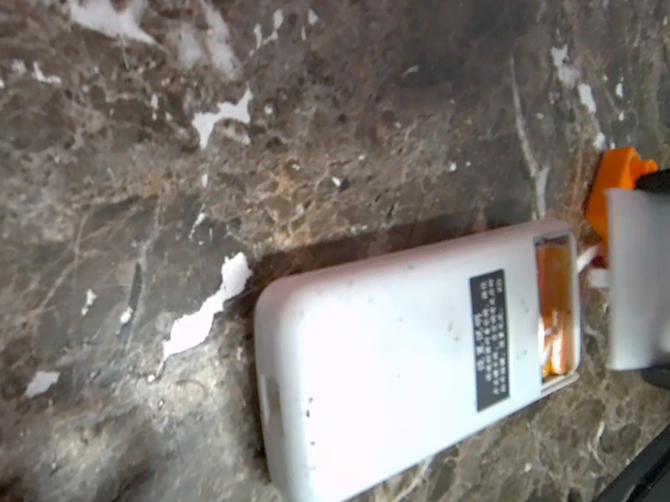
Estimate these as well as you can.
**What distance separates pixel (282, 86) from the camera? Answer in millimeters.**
~134mm

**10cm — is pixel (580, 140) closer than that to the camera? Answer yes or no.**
no

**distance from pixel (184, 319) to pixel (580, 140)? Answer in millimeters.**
~192mm

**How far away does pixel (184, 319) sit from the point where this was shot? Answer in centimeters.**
~11.3cm

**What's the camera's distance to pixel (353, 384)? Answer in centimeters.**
~12.7cm

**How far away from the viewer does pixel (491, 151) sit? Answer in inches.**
~8.0in

